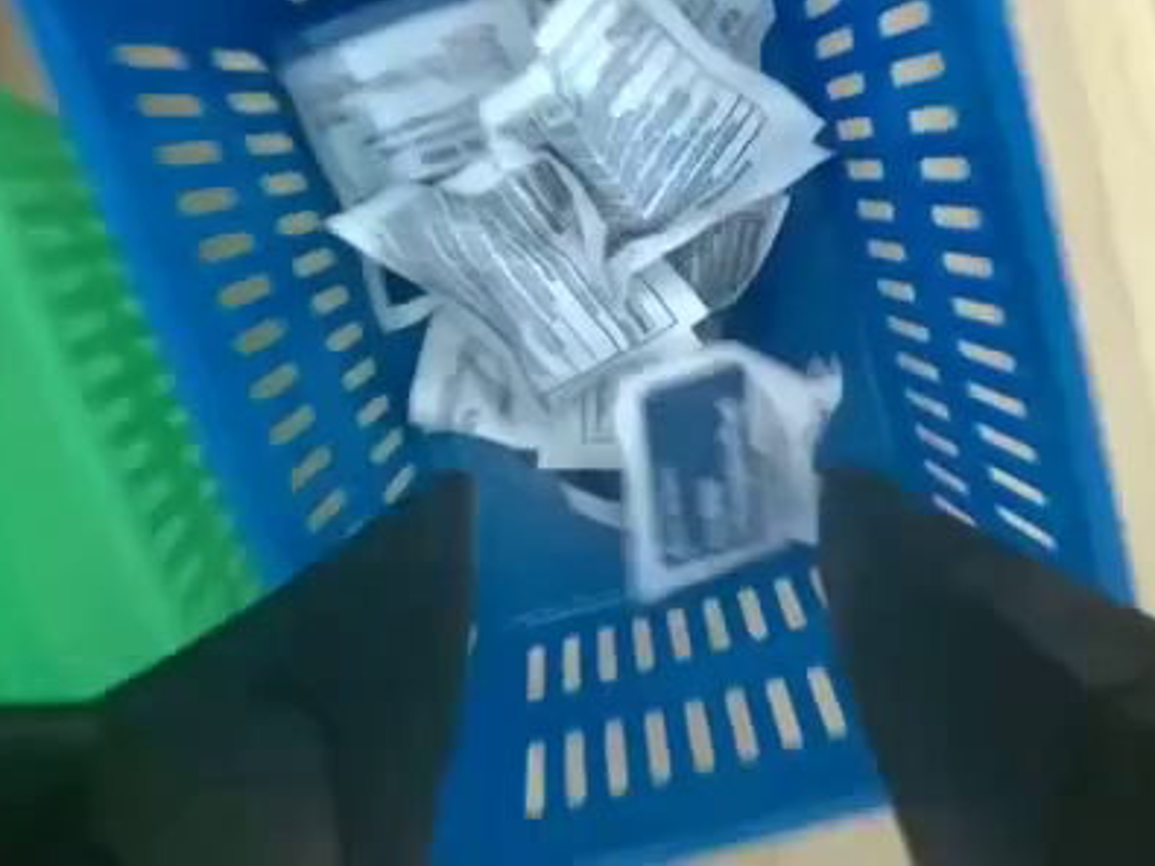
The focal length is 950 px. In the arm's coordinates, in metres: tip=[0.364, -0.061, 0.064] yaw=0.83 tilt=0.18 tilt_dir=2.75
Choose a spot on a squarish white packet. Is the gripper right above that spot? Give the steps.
Squarish white packet: pixel (717, 472)
Spot straight below the gripper: (653, 396)
Offset right in the picture ≈ 0.012 m
Offset up in the picture ≈ -0.015 m
Picture right, in the arm's axes = (cos(yaw), sin(yaw)) = (cos(0.83), sin(0.83)) = (0.675, 0.738)
Picture up, in the arm's axes = (-sin(yaw), cos(yaw)) = (-0.738, 0.675)
Move = offset right × picture right + offset up × picture up = 0.012 × (0.675, 0.738) + (-0.015) × (-0.738, 0.675) = (0.019, -0.001) m
Goal = tip + move = (0.364, -0.061) + (0.019, -0.001) = (0.383, -0.062) m
Distance to move = √(0.019² + (-0.001)²) = 0.019 m
Lined up (within 0.02 m)? 0.019 < 0.02, so yes
